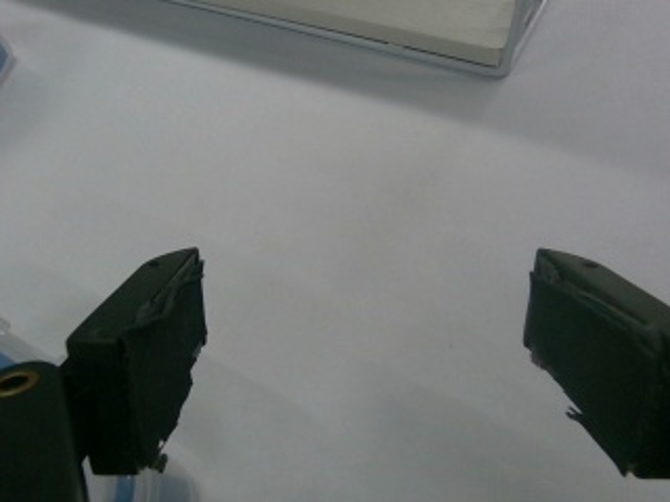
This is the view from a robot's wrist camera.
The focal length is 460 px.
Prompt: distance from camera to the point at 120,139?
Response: 23.8 cm

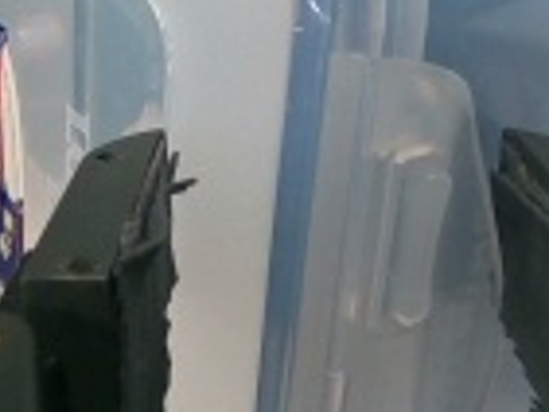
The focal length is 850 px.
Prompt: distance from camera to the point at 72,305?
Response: 7.0 cm

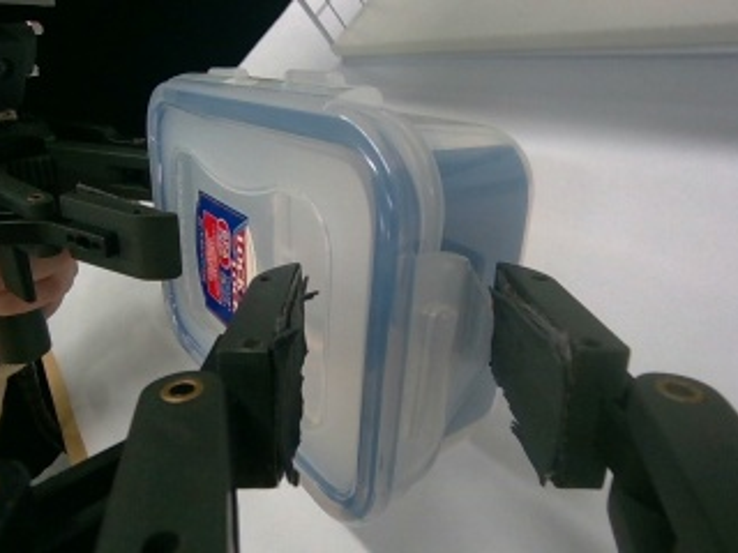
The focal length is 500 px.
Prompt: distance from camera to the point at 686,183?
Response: 18.1 cm

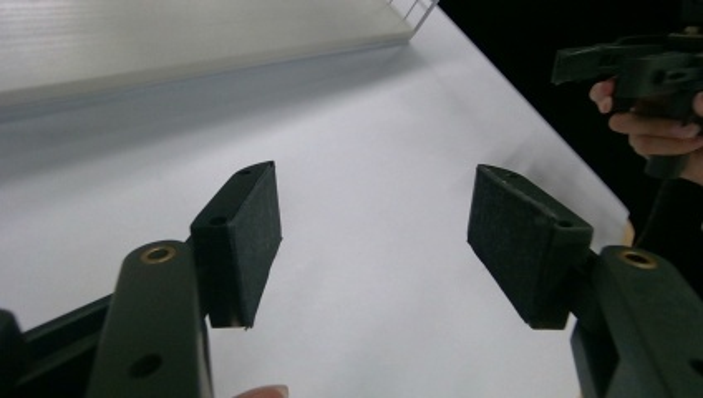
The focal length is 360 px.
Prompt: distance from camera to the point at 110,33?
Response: 19.8 cm

